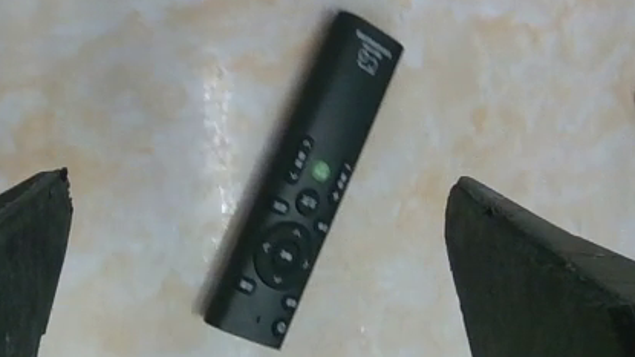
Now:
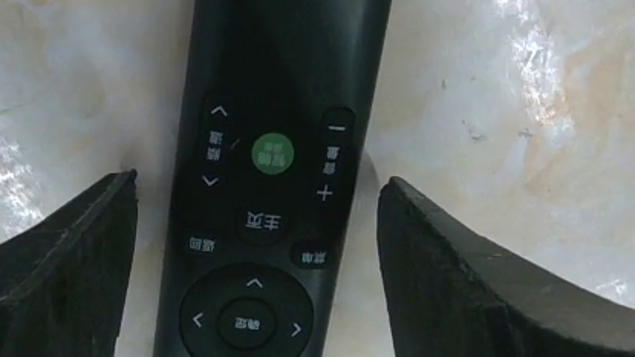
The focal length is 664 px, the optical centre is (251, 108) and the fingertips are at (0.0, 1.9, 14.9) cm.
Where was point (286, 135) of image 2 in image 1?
[327, 164]
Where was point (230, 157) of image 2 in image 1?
[304, 167]
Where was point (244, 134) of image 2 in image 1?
[312, 158]
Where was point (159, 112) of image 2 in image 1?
[263, 144]
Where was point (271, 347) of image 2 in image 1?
[293, 271]
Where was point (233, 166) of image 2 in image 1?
[304, 172]
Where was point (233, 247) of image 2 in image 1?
[292, 212]
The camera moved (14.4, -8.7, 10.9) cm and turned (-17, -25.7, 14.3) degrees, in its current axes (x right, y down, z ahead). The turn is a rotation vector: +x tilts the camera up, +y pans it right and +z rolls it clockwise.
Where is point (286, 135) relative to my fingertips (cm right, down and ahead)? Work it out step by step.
Match in image 1: (327, 164)
Lens distortion: small
With the camera's turn undone = (327, 164) rotated by (17, 25.7, -14.3) degrees = (662, -113)
Disparity in x = 662 − 286 = 376 px
Pixels from centre = 662 − 251 = 411 px
Depth = (focal length × move right − pixels from centre × move ahead) ÷ disparity = (664 × 14.4 − 411 × 10.9) ÷ 376 = (9561.6 − 4479.9) ÷ 376 = 5081.7 ÷ 376 = 13.5 cm
Right of the camera = (x − centre x) × depth ÷ focal length = (286 − 251) × 13.5 ÷ 664 = 0.7 cm
Down from the camera = (y − centre y) × depth ÷ focal length = (135 − 108) × 13.5 ÷ 664 = 0.5 cm
Offset = (right, down, depth) − fingertips = (0.7, 0.5, 13.5) − (0.0, 1.9, 14.9) = (0.7, -1.4, -1.4) cm
Between the fingers? no
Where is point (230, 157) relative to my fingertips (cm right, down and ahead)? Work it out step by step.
Match in image 1: (304, 167)
Lens distortion: small
With the camera's turn undone = (304, 167) rotated by (17, 25.7, -14.3) degrees = (631, -101)
Disparity in x = 631 − 230 = 401 px
Pixels from centre = 631 − 251 = 380 px
Depth = (focal length × move right − pixels from centre × move ahead) ÷ disparity = (664 × 14.4 − 380 × 10.9) ÷ 401 = (9561.6 − 4142) ÷ 401 = 5419.6 ÷ 401 = 13.5 cm
Right of the camera = (x − centre x) × depth ÷ focal length = (230 − 251) × 13.5 ÷ 664 = -0.4 cm
Down from the camera = (y − centre y) × depth ÷ focal length = (157 − 108) × 13.5 ÷ 664 = 1.0 cm
Offset = (right, down, depth) − fingertips = (-0.4, 1.0, 13.5) − (0.0, 1.9, 14.9) = (-0.4, -0.9, -1.4) cm
Between the fingers? maybe
